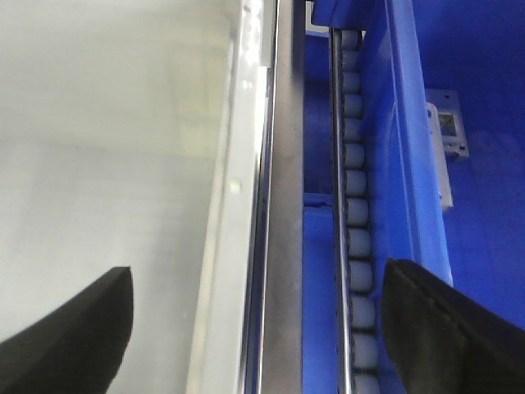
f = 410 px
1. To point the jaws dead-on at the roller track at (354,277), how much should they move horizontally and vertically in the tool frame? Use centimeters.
right 9.7, down 17.0
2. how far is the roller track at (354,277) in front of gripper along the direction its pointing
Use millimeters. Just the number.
254
